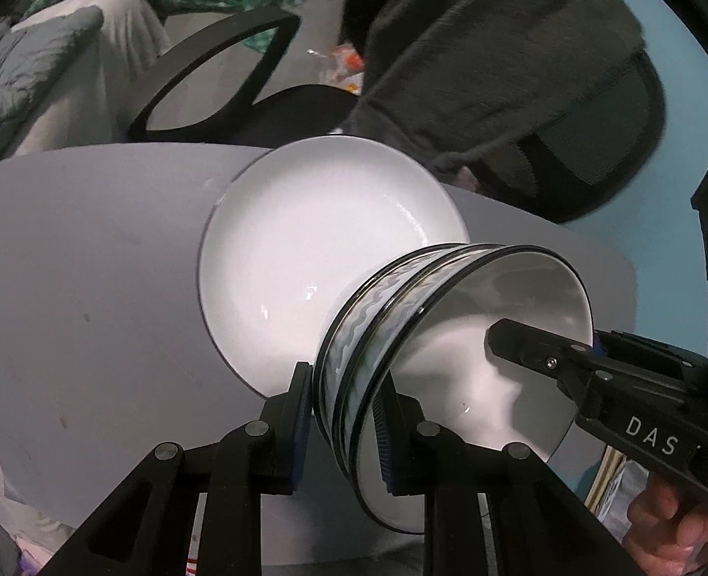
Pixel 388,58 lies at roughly 32.8 centimetres from the camera.
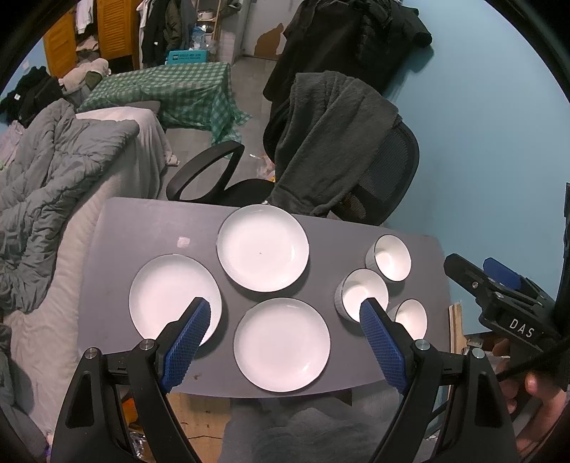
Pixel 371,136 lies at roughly 45.9 centimetres from the camera.
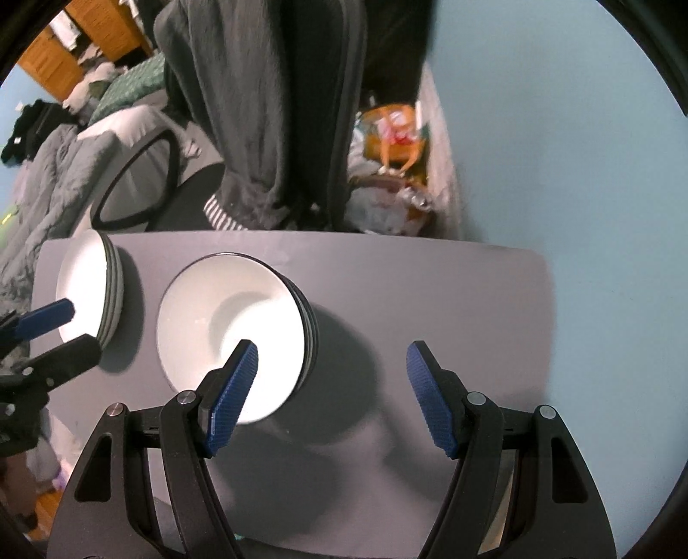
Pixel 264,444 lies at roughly 22.9 centimetres from the camera.
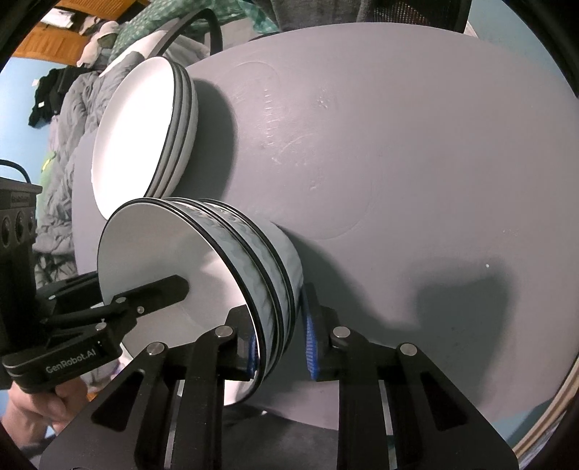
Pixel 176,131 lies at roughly 14.1 centimetres from the camera.
